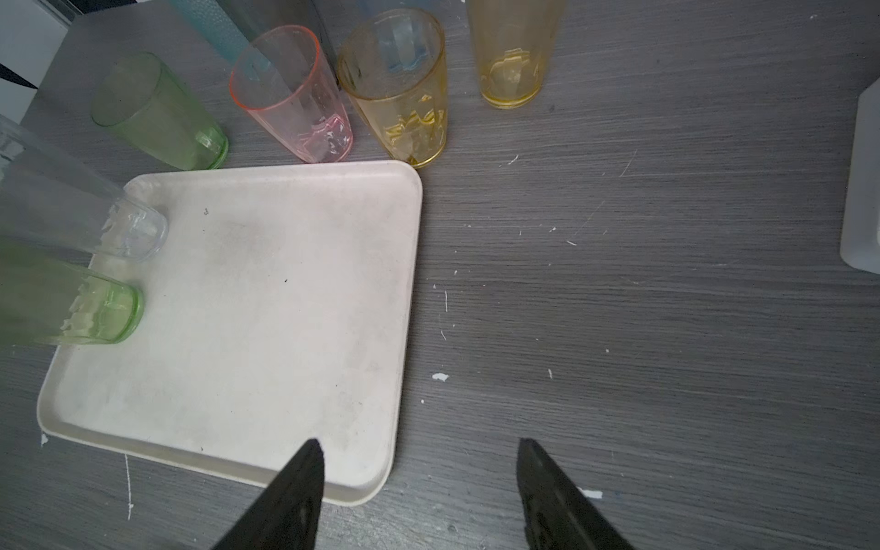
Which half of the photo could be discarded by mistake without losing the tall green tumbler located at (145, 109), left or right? right
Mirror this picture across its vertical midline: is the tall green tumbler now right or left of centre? right
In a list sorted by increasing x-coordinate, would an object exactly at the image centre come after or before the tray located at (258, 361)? after
